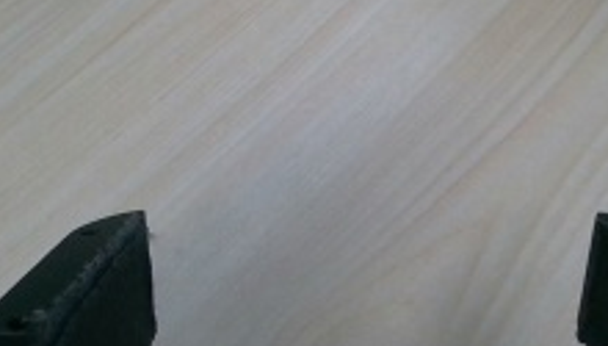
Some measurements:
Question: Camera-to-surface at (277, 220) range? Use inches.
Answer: 6.3 inches

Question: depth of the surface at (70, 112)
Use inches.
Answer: 7.1 inches

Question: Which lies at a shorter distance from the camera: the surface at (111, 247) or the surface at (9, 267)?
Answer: The surface at (111, 247)

